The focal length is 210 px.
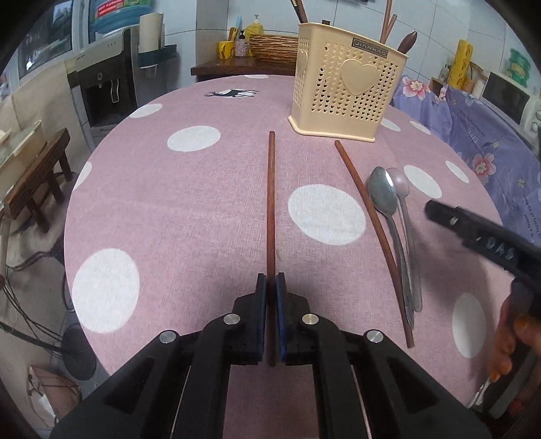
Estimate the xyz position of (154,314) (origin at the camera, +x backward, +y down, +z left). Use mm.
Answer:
(-108, 56, 74)

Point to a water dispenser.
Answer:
[105, 78]

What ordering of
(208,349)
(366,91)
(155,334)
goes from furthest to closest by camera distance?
(366,91) → (155,334) → (208,349)

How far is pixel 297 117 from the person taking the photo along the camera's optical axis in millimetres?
253

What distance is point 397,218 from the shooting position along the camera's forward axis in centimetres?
17.9

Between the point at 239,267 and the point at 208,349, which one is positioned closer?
the point at 208,349

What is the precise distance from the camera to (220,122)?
26.5 cm

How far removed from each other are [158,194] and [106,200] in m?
0.064

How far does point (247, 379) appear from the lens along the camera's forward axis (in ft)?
0.303

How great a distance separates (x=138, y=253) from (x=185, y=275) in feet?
0.145

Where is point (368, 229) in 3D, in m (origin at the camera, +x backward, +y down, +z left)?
(-0.167, 0.002, -0.085)

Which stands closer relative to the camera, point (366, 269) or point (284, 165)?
point (366, 269)

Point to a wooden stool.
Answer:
(37,176)

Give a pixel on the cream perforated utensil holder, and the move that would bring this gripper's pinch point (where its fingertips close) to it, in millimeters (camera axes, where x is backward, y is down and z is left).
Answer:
[348, 88], offset (-72, -207, -97)

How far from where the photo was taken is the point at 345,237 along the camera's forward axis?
0.520 feet

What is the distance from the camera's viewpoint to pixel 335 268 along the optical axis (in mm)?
141

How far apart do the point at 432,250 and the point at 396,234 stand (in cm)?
4.9

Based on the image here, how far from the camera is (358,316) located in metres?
0.120

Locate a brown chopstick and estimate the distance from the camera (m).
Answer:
(271, 203), 0.174 m

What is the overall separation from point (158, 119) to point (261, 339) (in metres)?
0.349

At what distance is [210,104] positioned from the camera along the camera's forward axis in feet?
1.024
